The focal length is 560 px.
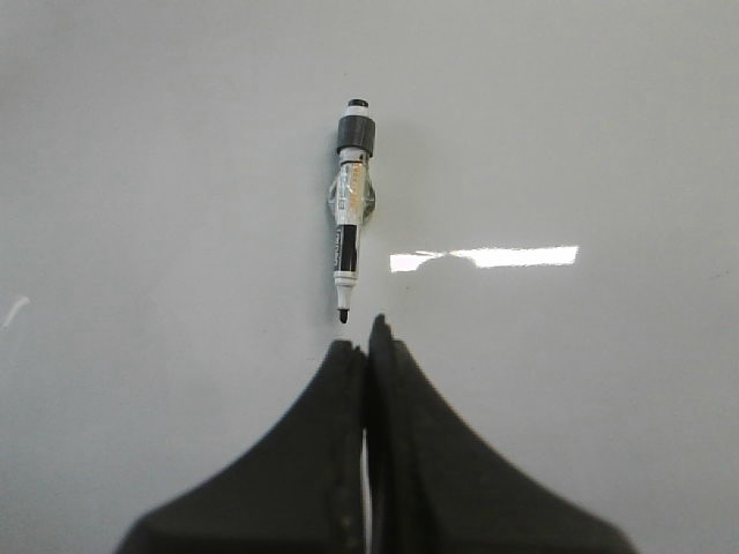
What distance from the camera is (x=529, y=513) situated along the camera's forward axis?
0.062 meters

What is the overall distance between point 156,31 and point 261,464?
37.9 centimetres

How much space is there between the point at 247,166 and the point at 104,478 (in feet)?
0.694

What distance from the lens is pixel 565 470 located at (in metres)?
0.348

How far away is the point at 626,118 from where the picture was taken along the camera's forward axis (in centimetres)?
37.3

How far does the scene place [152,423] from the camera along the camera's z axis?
35.1 centimetres

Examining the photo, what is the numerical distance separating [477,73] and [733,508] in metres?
0.313

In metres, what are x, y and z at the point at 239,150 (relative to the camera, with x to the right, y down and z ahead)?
(-0.086, -0.066, 0.371)

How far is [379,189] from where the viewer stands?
1.210 ft

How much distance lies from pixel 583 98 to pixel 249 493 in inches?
14.52

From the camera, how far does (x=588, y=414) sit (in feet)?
1.150

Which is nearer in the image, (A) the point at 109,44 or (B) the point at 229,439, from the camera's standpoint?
(B) the point at 229,439

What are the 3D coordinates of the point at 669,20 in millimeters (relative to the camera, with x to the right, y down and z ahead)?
(198, -153, 379)

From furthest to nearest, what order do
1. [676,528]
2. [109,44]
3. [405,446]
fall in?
[109,44]
[676,528]
[405,446]

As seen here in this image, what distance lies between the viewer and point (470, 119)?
1.226 ft

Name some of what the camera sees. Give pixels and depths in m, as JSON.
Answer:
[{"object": "whiteboard", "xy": [601, 128], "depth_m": 0.372}]

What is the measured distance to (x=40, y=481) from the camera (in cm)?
34.9
